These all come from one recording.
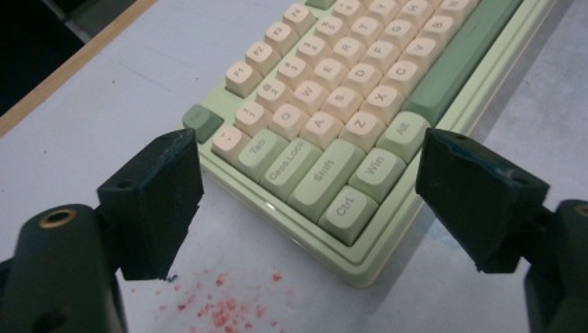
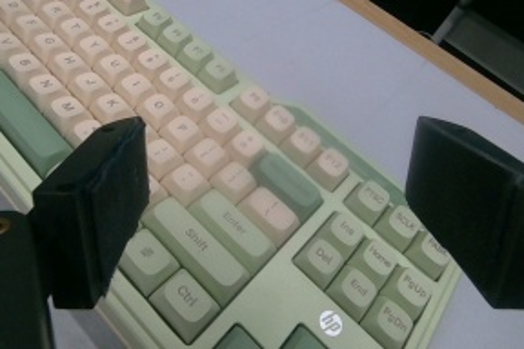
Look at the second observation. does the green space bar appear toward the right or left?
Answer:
Left.
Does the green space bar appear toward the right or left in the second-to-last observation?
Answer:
Right.
